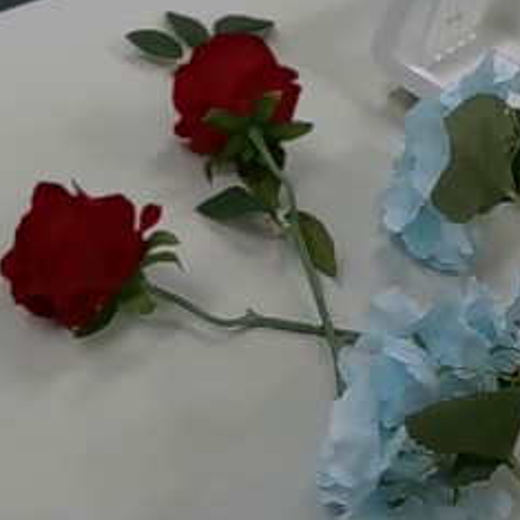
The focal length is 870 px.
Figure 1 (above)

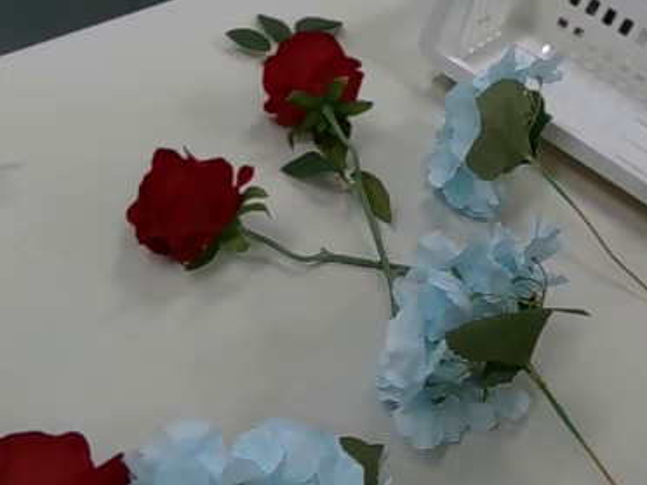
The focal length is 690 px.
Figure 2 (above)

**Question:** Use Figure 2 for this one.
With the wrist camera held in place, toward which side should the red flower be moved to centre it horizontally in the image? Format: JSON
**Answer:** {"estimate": "right"}

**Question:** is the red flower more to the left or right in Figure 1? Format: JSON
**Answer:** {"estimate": "left"}

